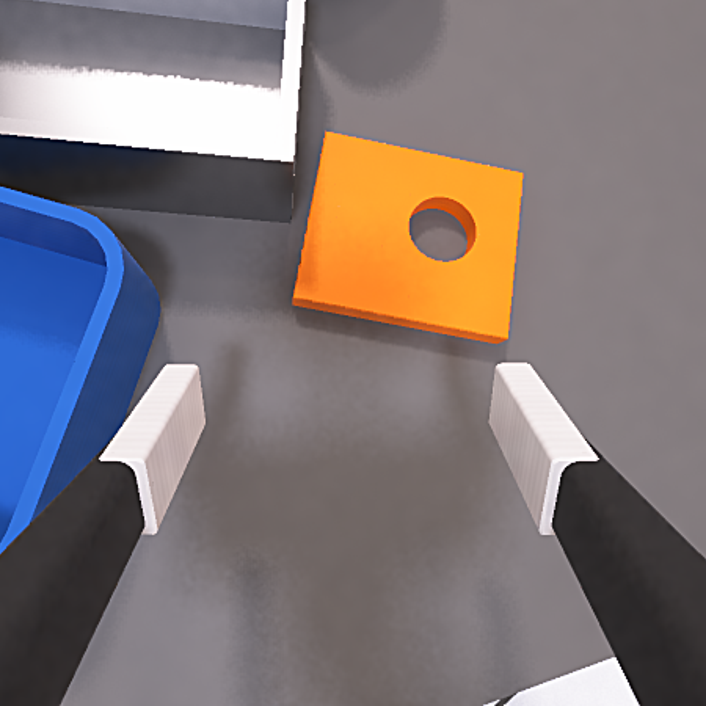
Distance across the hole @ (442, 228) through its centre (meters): 0.03 m
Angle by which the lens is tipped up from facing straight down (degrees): 13 degrees
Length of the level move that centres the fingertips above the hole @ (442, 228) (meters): 0.09 m
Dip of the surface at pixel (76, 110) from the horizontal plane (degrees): 0 degrees
